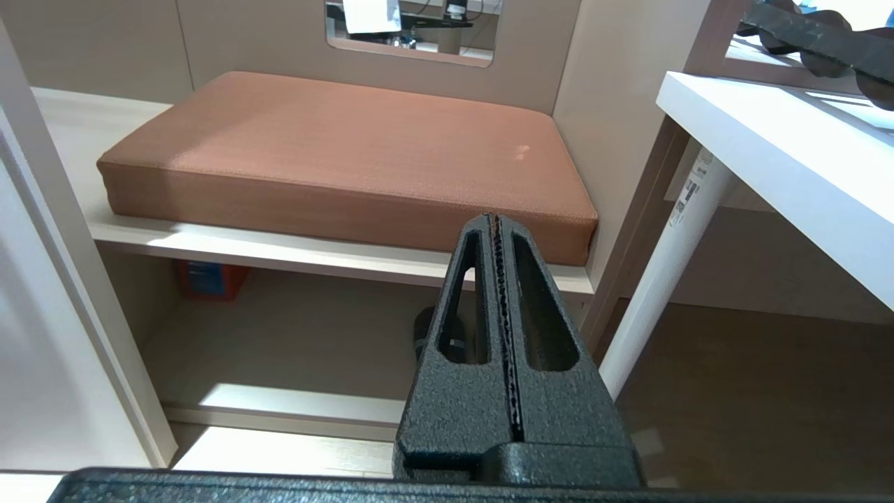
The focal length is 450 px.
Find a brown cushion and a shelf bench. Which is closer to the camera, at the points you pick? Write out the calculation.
Brown cushion: pixel (336, 146), depth ≈ 67.3 cm
Shelf bench: pixel (280, 255), depth ≈ 59.8 cm
Depths: 59.8 < 67.3
Closer to the camera: shelf bench
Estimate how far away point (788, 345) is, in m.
1.178
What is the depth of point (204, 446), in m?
0.789
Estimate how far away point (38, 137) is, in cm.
44.6
